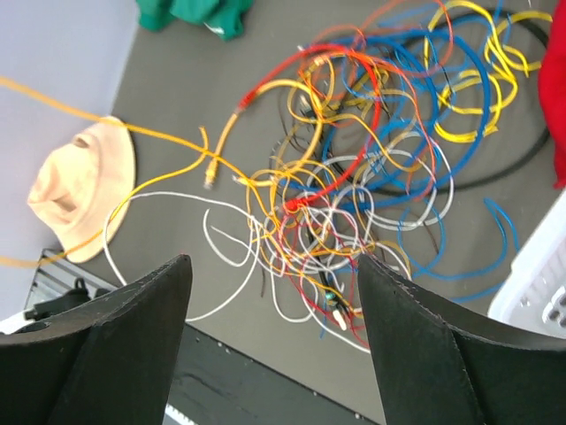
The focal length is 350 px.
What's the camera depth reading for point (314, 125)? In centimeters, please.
around 47 cm
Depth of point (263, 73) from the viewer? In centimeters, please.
around 53 cm
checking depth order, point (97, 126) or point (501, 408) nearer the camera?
point (501, 408)
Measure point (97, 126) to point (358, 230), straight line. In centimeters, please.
around 55 cm
